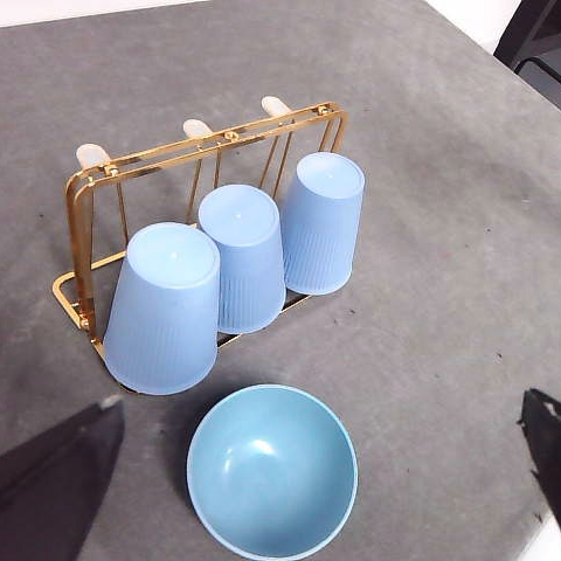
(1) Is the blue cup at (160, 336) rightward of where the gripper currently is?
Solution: No.
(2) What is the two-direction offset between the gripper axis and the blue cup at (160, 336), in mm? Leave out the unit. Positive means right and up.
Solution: (-109, -86)
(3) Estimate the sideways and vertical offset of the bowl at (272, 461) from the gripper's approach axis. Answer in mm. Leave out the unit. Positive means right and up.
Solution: (-42, -211)
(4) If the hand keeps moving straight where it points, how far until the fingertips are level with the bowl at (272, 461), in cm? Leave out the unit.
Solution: 24.1
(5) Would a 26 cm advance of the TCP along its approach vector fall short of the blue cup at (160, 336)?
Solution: No.
